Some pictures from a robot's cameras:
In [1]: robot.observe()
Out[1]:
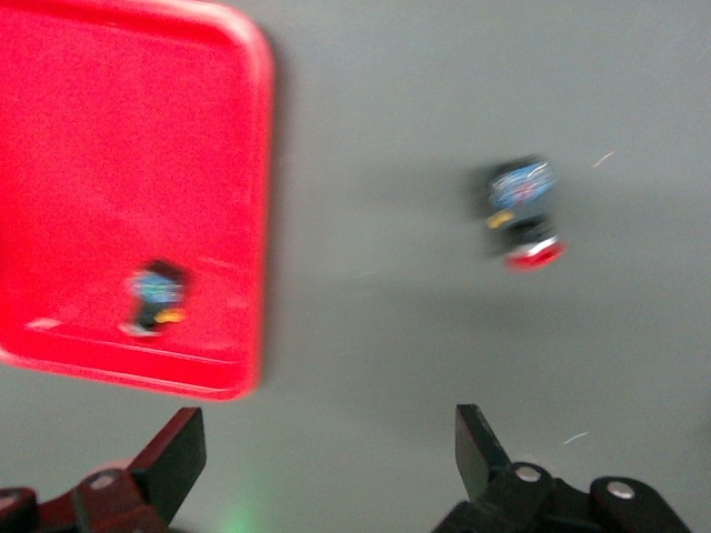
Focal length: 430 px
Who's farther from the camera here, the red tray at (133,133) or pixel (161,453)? The red tray at (133,133)
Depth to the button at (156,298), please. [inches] 15 inches
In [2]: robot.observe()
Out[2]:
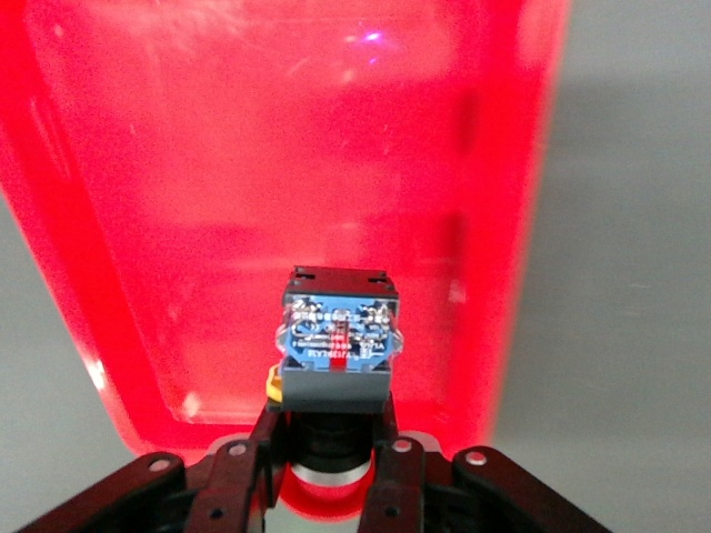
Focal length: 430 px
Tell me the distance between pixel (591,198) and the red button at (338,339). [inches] 7 inches
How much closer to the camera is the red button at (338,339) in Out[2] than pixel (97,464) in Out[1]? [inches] 15 inches
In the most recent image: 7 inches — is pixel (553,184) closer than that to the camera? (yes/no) No
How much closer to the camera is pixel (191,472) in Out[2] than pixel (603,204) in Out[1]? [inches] 9 inches
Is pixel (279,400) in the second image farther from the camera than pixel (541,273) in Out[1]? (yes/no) No
